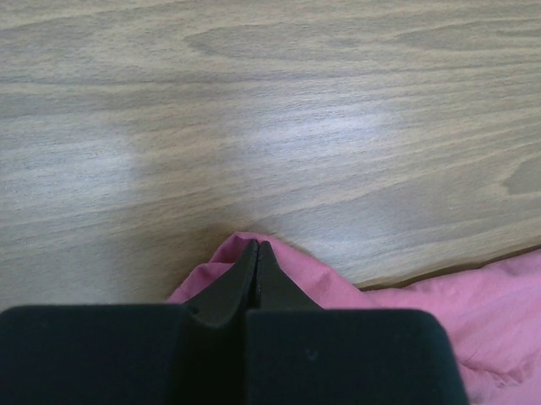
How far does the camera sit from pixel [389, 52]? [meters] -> Approximately 0.181 m.
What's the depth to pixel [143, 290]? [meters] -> Roughly 0.162 m from the viewpoint.
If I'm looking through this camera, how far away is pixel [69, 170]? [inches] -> 5.6 in from the camera.
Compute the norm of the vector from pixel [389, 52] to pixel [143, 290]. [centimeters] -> It's about 18.1 cm.
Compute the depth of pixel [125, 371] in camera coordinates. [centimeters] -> It's roughly 2.9 cm from the lens.
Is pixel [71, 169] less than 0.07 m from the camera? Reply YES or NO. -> NO.
